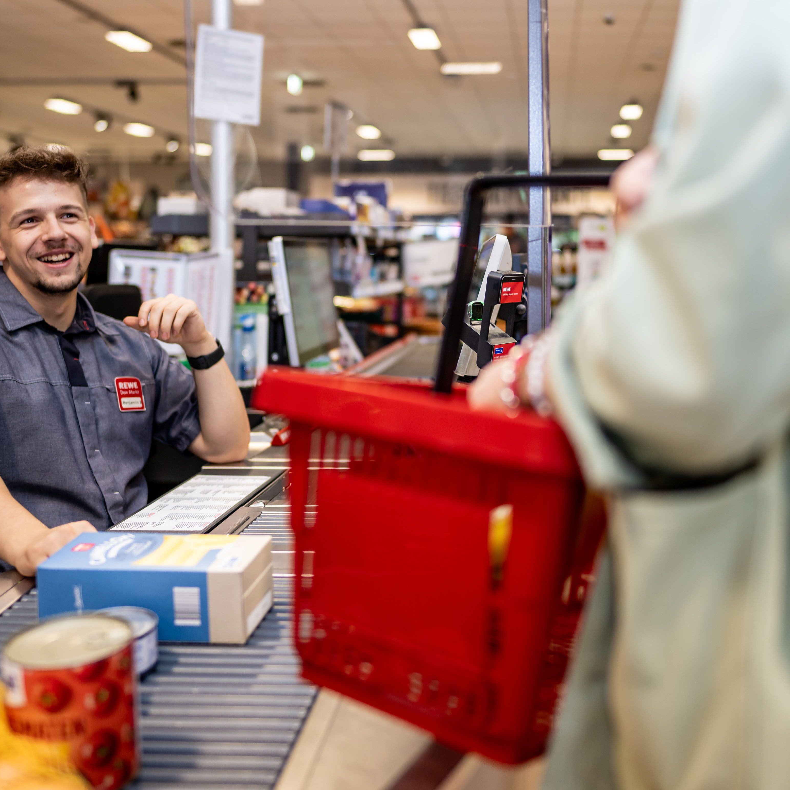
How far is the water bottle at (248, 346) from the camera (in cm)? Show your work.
Opposite edges: (245, 312), (247, 380)
Physical size ≈ 26.3 cm
Apparent size = √((247 - 245)² + (380 - 312)²) = 68 px
Focal length ≈ 910 px
Distance = focal length × physical size / apparent size = 910 × 26.3 / 68 = 352.0 cm
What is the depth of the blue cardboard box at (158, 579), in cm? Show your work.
Opposite edges: (36, 582), (272, 591)
Physical size ≈ 28.0 cm
Apparent size = √((272 - 36)² + (591 - 582)²) = 236 px
Distance = focal length × physical size / apparent size = 910 × 28.0 / 236 = 108.0 cm
